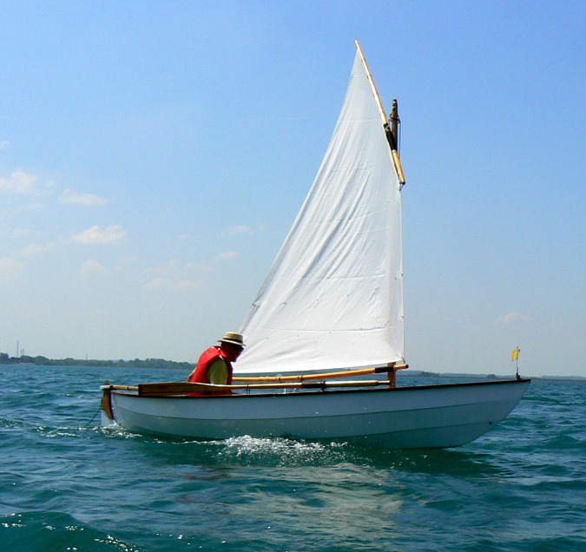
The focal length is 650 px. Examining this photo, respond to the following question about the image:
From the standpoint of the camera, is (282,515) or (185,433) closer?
(282,515)

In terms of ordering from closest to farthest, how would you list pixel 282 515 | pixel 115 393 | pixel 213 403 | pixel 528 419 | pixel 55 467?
pixel 282 515 < pixel 55 467 < pixel 213 403 < pixel 115 393 < pixel 528 419

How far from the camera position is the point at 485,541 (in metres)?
7.01

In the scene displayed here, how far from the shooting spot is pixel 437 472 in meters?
10.7

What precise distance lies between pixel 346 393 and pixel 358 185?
4.50 m

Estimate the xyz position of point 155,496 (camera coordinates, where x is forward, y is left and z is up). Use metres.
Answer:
(8.51, 1.81, -2.91)

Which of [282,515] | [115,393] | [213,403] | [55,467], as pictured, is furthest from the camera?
[115,393]

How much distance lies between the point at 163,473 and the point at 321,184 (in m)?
7.10

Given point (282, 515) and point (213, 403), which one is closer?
point (282, 515)

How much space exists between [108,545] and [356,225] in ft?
28.5

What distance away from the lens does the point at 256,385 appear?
13459 millimetres

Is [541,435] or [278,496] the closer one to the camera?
[278,496]

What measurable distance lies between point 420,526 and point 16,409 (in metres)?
16.3

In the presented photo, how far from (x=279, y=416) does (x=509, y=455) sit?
16.1 ft

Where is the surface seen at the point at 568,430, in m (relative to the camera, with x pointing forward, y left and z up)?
(18.66, -7.91, -4.43)

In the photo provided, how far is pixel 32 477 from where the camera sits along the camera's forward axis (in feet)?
31.8

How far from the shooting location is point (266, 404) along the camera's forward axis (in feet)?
40.8

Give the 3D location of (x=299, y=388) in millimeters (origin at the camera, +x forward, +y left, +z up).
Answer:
(14490, -136, -2512)

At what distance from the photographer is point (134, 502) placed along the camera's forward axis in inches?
324

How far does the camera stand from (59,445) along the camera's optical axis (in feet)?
42.6

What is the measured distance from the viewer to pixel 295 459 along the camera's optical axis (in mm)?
11181

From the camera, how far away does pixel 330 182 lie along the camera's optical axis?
559 inches

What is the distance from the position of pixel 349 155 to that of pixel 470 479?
7.12 metres
